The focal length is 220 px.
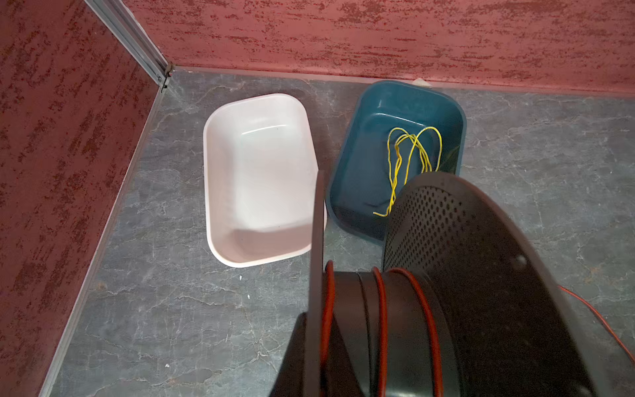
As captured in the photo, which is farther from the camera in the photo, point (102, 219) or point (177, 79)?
point (177, 79)

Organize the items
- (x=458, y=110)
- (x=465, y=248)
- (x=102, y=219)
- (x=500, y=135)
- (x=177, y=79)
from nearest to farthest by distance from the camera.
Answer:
(x=465, y=248)
(x=458, y=110)
(x=500, y=135)
(x=102, y=219)
(x=177, y=79)

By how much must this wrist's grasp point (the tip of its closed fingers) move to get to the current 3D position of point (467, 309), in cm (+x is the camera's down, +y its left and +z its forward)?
(-0.6, -6.5, 0.1)

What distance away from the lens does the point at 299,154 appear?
393 millimetres

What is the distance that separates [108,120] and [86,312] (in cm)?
31.1

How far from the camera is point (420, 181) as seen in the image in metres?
0.130

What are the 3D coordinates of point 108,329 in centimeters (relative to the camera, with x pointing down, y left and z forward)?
(18.4, 30.8, 33.2)

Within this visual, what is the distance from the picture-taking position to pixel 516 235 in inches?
2.93

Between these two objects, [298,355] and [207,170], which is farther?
[207,170]

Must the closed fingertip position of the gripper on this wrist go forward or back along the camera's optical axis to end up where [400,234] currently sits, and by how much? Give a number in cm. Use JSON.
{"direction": "forward", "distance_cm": 6.1}

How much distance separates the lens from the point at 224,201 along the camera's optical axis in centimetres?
35.7

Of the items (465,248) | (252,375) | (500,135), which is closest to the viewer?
(465,248)

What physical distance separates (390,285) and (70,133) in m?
0.518

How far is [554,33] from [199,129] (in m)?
0.611

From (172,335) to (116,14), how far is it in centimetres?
51.0

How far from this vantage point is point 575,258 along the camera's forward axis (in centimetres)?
32.9

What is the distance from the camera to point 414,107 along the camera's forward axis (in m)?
0.377

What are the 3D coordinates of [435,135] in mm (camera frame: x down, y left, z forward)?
(-96, -202, 375)

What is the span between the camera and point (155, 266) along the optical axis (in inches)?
14.04

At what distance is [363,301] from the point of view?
0.115 metres

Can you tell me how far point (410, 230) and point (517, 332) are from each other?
7.3 centimetres

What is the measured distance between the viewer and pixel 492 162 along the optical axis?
380 mm

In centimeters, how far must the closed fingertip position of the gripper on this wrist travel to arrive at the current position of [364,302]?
3.3

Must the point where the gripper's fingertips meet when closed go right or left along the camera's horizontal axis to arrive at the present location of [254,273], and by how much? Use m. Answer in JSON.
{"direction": "left", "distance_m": 0.093}

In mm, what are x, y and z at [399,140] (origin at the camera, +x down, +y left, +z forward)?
(-92, -148, 393)

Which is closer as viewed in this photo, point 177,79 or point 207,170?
point 207,170

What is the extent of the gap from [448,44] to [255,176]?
0.394 m
